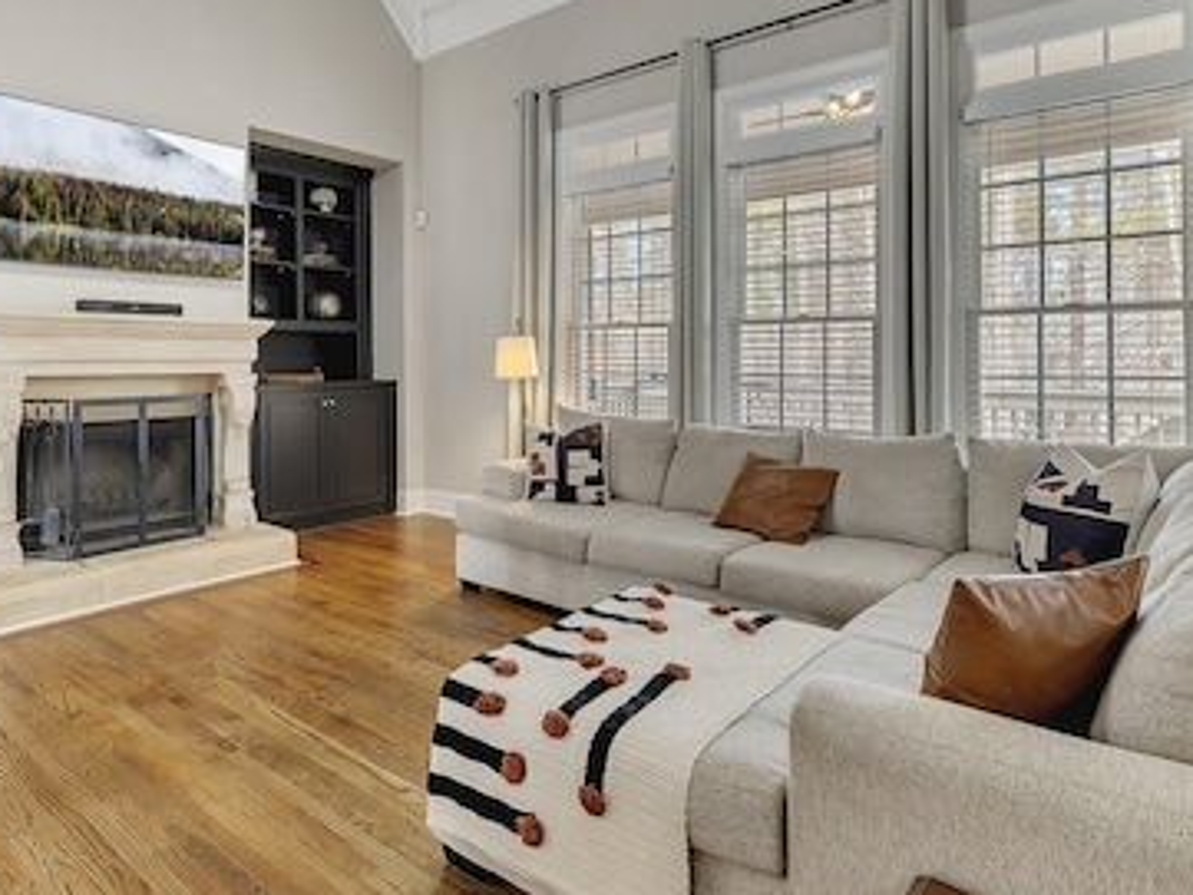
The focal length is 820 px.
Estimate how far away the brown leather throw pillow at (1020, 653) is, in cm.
140.0
